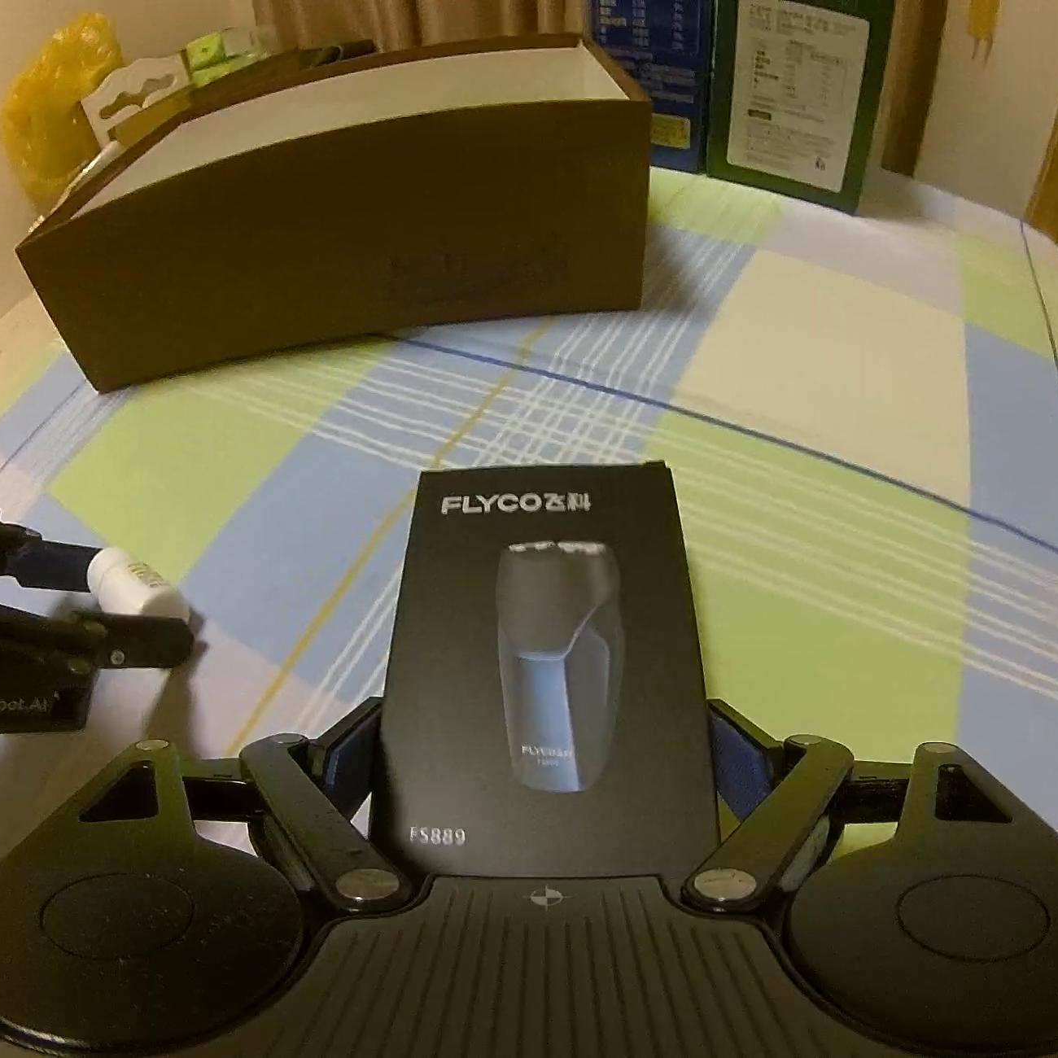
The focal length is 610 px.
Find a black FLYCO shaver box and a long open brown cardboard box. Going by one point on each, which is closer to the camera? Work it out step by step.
Black FLYCO shaver box: pixel (548, 652), depth ≈ 12.8 cm
Long open brown cardboard box: pixel (352, 269), depth ≈ 26.2 cm
Depths: 12.8 < 26.2
Answer: black FLYCO shaver box
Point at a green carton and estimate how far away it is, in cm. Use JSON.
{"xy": [800, 90], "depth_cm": 30.7}
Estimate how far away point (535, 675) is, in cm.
12.6
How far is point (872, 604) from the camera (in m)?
0.198
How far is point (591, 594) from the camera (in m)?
0.136
